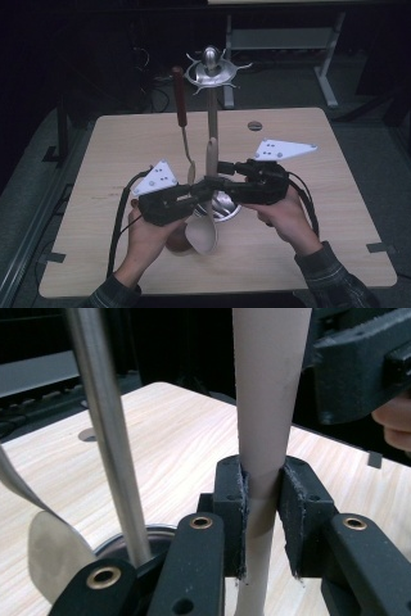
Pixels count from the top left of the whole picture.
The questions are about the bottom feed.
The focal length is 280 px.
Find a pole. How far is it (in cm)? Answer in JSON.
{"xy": [109, 436], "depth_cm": 16.3}
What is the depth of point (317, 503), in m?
0.073
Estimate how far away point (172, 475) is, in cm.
41.7
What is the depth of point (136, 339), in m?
1.433
